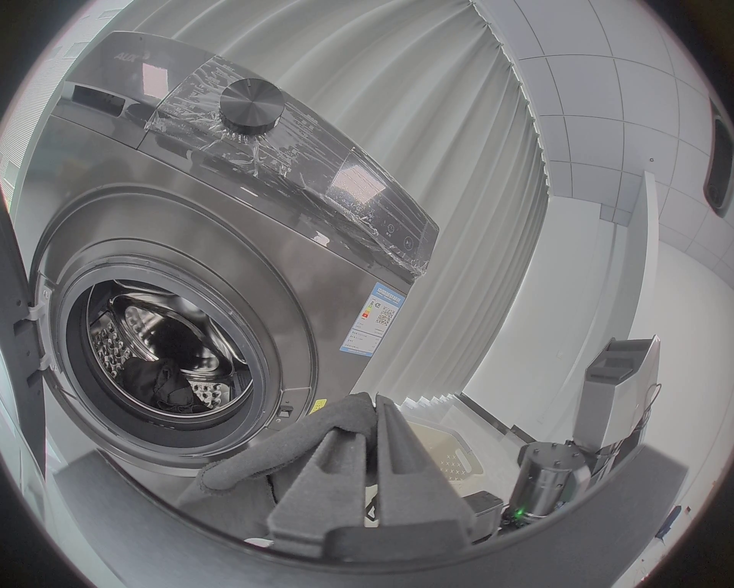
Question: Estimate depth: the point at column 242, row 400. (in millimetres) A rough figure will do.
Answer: 290 millimetres

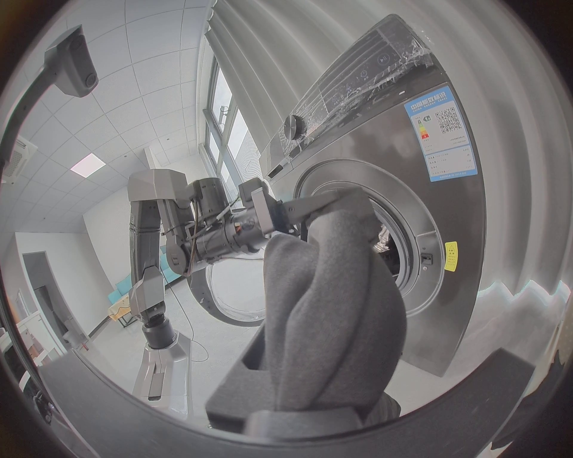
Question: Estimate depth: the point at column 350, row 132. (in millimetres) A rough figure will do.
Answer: 225 millimetres

